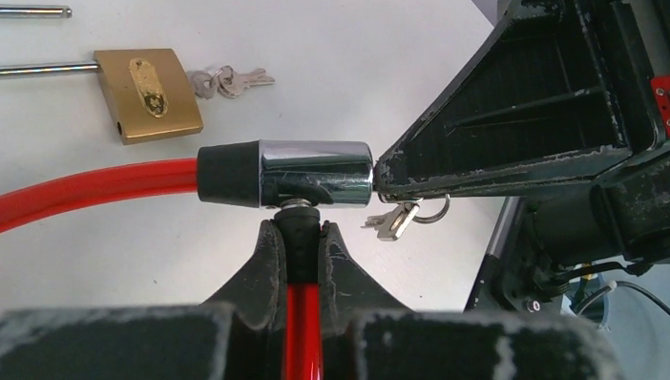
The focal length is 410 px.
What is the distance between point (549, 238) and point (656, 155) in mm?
254

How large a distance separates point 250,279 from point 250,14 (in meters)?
0.271

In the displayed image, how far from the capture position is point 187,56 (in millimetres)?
264

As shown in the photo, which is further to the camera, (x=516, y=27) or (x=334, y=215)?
(x=334, y=215)

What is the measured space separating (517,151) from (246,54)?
21.1cm

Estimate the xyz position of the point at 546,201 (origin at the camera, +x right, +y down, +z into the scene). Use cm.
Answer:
(19.1, 1.1, 38.3)

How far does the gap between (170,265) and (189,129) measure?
7.8 cm

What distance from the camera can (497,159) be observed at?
0.150 meters

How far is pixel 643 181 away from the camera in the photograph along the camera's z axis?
30.1 centimetres

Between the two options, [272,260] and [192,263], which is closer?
[272,260]

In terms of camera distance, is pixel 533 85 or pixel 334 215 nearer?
pixel 533 85

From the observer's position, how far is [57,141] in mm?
201

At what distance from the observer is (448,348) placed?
0.033 metres

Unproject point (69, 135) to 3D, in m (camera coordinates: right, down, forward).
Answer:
(-0.140, -0.029, 0.206)

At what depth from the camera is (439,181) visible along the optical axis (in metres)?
0.150

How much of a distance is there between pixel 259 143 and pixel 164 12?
18.6 cm

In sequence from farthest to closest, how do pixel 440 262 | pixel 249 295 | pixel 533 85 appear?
pixel 440 262 → pixel 533 85 → pixel 249 295

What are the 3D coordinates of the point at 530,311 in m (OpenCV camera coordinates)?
(0.160, 0.100, 0.347)

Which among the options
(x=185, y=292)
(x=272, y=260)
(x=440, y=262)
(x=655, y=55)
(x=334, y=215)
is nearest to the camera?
(x=272, y=260)

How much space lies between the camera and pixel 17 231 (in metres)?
0.178

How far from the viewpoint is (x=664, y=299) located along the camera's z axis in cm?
51.3

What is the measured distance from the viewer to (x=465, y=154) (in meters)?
0.152

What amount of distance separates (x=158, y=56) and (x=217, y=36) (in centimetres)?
6.0
